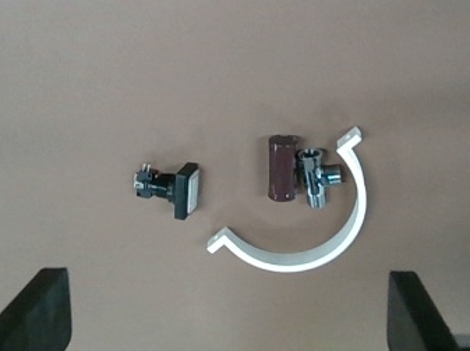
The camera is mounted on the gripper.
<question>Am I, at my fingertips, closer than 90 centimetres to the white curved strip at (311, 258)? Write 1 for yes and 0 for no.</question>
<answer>1</answer>
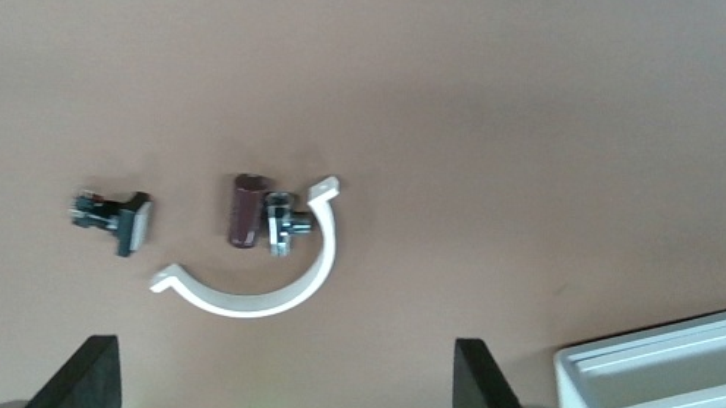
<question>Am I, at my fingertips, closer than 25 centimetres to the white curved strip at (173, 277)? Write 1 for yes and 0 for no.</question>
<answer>0</answer>
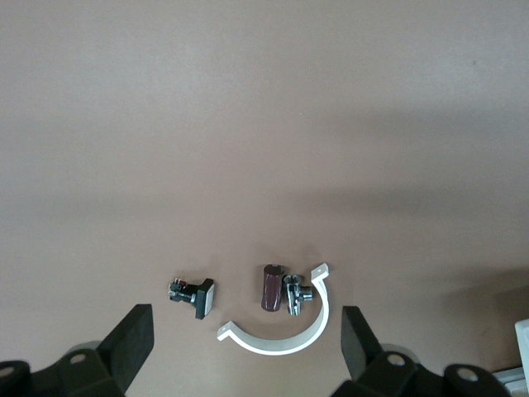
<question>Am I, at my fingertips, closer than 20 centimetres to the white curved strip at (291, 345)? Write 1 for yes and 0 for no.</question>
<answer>0</answer>
